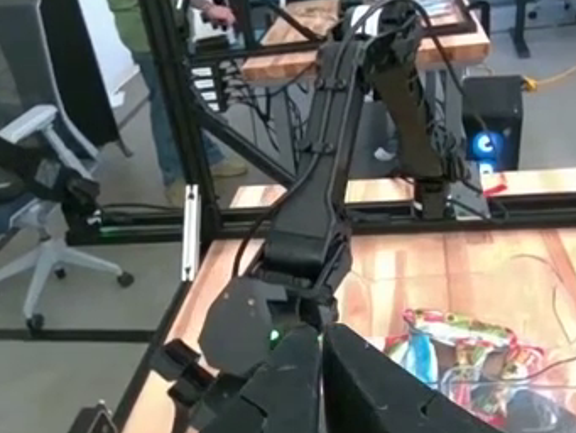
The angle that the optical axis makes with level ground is 31 degrees.
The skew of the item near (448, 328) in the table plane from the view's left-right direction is 9 degrees.
